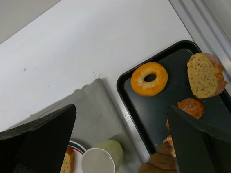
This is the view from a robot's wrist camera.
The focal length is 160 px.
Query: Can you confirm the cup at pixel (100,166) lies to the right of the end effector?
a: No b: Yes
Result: a: No
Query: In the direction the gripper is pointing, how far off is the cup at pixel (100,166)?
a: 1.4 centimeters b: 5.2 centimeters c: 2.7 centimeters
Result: a: 1.4 centimeters
